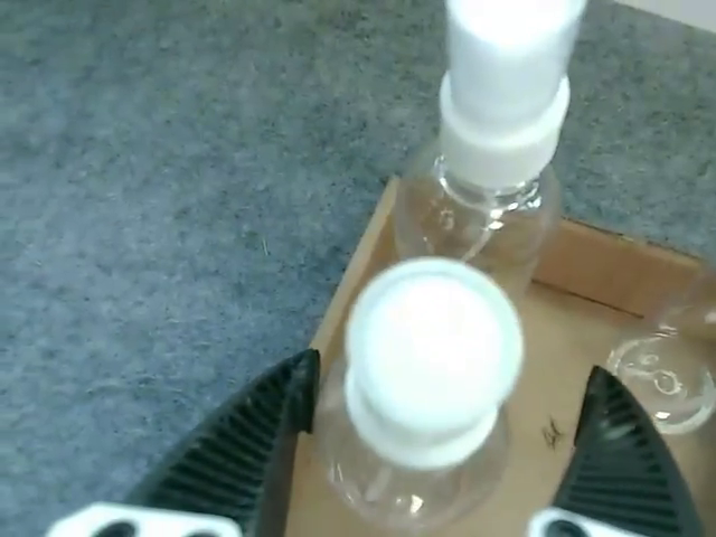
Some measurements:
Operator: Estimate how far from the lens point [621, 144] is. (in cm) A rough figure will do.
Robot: 23 centimeters or so.
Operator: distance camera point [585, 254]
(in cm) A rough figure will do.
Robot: It's 18 centimeters away.
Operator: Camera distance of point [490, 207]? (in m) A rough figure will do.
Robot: Around 0.11 meters.
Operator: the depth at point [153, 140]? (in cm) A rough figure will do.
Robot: 24 centimeters.
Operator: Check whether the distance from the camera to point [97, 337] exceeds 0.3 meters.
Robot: nope
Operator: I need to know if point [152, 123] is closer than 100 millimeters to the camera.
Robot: nope
